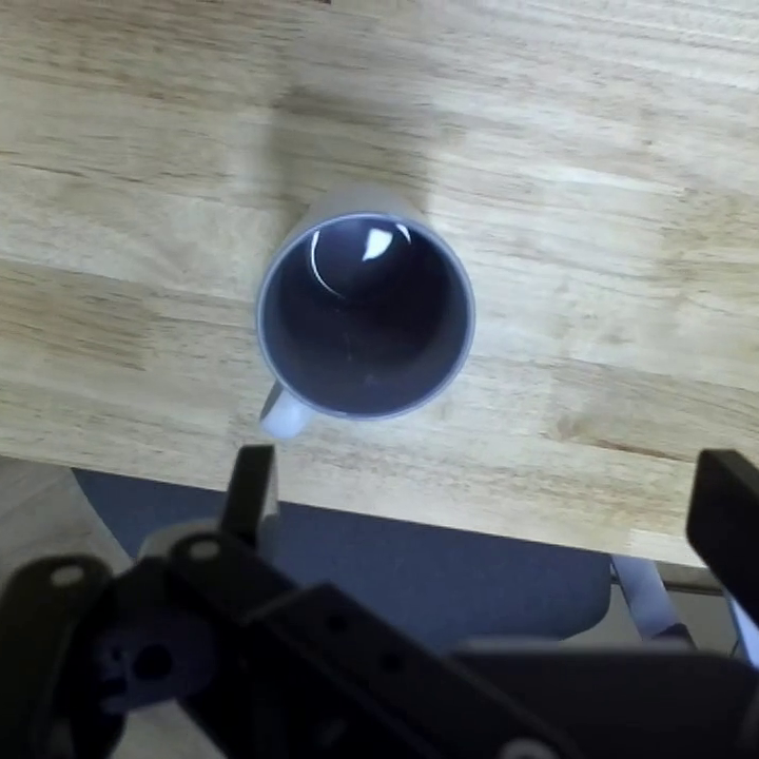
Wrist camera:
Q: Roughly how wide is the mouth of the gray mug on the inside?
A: ~7.8 centimetres
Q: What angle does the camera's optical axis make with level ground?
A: ~67 degrees
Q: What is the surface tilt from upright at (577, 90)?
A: ~90 degrees
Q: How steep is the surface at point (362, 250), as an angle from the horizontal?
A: ~1 degree
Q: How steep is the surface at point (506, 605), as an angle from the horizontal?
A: ~2 degrees
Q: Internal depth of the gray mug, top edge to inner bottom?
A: ~12.2 centimetres
